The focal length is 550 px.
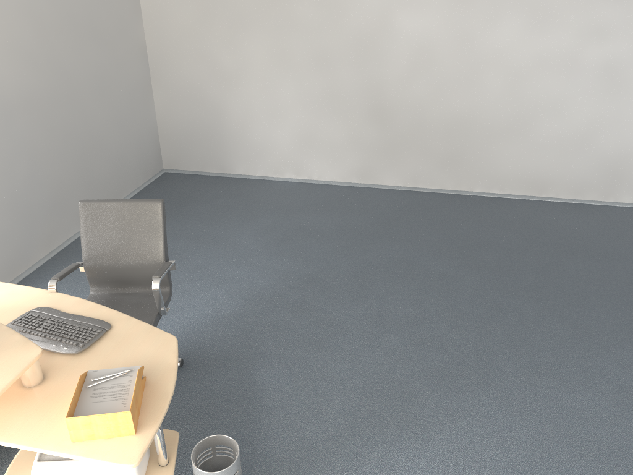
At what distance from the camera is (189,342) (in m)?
3.67

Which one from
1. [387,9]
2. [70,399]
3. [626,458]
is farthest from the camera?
[387,9]

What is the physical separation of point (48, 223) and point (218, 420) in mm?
2657

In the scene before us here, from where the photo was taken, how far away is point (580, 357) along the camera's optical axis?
3.51m

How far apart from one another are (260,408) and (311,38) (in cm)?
387

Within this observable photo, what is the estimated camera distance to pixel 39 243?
15.1 ft

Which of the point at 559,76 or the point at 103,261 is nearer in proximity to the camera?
the point at 103,261

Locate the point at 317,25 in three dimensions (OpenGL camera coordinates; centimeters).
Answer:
(1, 212, -550)

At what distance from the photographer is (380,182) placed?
6.10 meters

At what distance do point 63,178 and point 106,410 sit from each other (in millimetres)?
3368

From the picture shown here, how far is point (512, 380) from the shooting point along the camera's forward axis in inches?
131

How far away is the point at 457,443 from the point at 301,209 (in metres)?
3.16

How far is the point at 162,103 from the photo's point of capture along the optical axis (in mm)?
6239

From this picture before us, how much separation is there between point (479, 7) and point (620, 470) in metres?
4.08

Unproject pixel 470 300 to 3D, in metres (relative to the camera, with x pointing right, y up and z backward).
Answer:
(1.15, -0.47, -4.10)

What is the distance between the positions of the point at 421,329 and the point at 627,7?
3540 millimetres

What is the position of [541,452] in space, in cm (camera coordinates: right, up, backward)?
(116, -111, -284)

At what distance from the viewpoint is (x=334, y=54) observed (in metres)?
5.59

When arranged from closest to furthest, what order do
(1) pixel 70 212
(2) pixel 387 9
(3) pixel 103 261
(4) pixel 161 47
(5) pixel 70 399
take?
(5) pixel 70 399 → (3) pixel 103 261 → (1) pixel 70 212 → (2) pixel 387 9 → (4) pixel 161 47

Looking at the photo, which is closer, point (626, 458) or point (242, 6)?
point (626, 458)

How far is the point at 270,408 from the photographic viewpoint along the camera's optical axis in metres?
3.13

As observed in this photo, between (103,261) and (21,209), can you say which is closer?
(103,261)

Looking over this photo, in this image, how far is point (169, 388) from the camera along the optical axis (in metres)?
2.23
